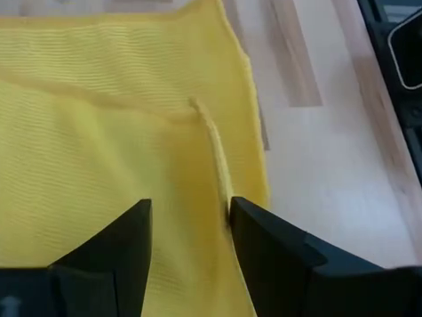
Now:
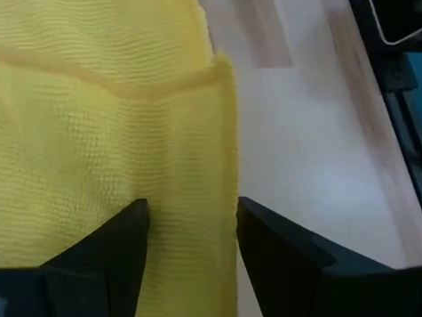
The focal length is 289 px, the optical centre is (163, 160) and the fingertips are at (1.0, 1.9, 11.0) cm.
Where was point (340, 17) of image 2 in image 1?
[365, 64]
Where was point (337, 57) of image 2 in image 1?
[361, 98]
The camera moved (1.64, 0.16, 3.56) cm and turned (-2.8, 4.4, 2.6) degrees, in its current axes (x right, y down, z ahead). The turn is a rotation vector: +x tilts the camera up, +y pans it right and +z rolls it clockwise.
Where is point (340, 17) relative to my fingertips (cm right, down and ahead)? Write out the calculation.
Match in image 1: (365, 64)
Lens distortion: small
Corrected for the turn = (365, 64) rotated by (2.8, -4.4, -2.6) degrees = (332, 45)
Disparity in y = 45 − 17 = 28 px
Pixels from centre = 45 − 160 = -115 px
Depth = (focal length × move down − pixels from centre × move ahead) / disparity = (289 × 0.16 − (-115) × 3.56) / 28 = (46.24 − (-409.4)) / 28 = 455.64 / 28 = 16.3 cm
Right of the camera ≈ 10.2 cm
Down from the camera ≈ -8.2 cm
Offset = (right, down, depth) − fingertips = (10.2, -8.2, 16.3) − (1.0, 1.9, 11.0) = (9.2, -10.1, 5.3) cm
Would the fingertips close on that exact spot? no
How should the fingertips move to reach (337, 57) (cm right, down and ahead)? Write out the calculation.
Match in image 1: (361, 98)
Lens distortion: small
Corrected for the turn = (361, 98) rotated by (2.8, -4.4, -2.6) degrees = (329, 78)
Disparity in y = 78 − 57 = 21 px
Pixels from centre = 78 − 160 = -82 px
Depth = (focal length × move down − pixels from centre × move ahead) / disparity = (289 × 0.16 − (-82) × 3.56) / 21 = (46.24 − (-291.92)) / 21 = 338.16 / 21 = 16.1 cm
Right of the camera = (x − centre x) × depth / focal length = (337 − 163) × 16.1 / 289 = 9.7 cm
Down from the camera = (y − centre y) × depth / focal length = (57 − 160) × 16.1 / 289 = -5.7 cm
Offset = (right, down, depth) − fingertips = (9.7, -5.7, 16.1) − (1.0, 1.9, 11.0) = (8.7, -7.6, 5.1) cm
Would the fingertips close on that exact spot? no
